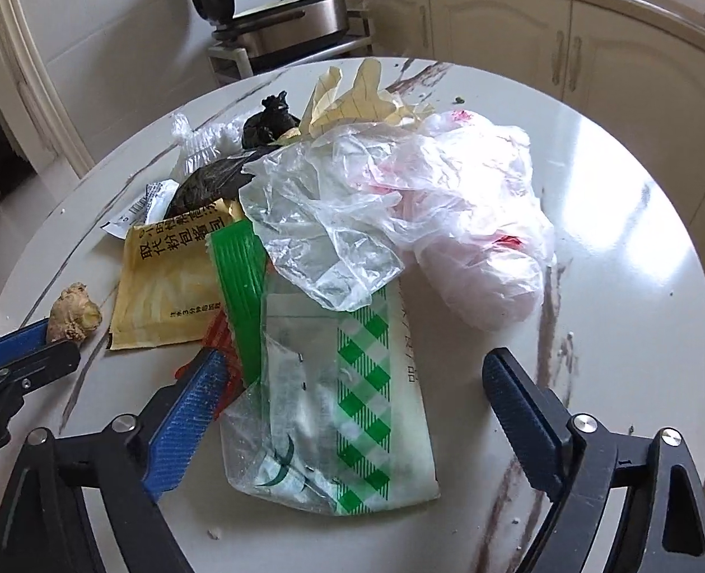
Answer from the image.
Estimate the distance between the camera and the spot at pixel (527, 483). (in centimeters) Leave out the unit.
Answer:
9.5
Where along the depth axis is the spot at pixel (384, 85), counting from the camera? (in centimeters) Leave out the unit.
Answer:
28.6
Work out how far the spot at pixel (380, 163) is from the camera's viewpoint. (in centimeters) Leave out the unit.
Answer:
11.8
